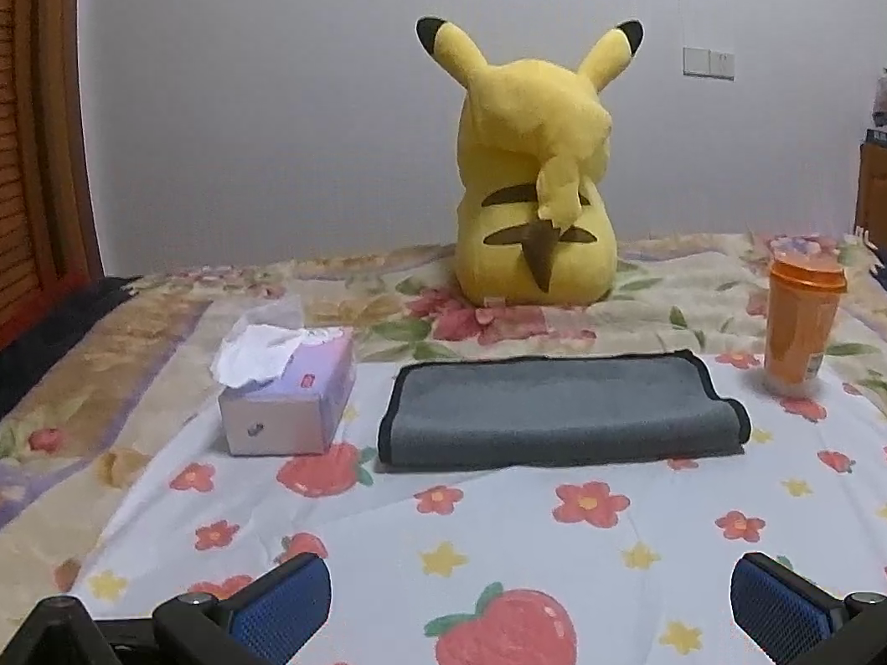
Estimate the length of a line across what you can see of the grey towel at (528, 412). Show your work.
Real size ≈ 29.5 cm
Edges: (381, 419), (740, 403)
Size in pixels = √((740 − 381)² + (419 − 403)²) = 359 px
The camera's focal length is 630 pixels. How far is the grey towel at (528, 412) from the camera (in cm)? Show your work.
Distance from the camera = focal length × real size / size in pixels = 630 × 29.5 / 359 = 51.8 cm
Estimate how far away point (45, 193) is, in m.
0.70
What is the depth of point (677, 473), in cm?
46.8
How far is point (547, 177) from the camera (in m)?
0.76
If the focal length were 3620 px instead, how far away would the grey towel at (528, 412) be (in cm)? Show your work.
Distance from the camera = focal length × real size / size in pixels = 3620 × 29.5 / 359 = 297.5 cm
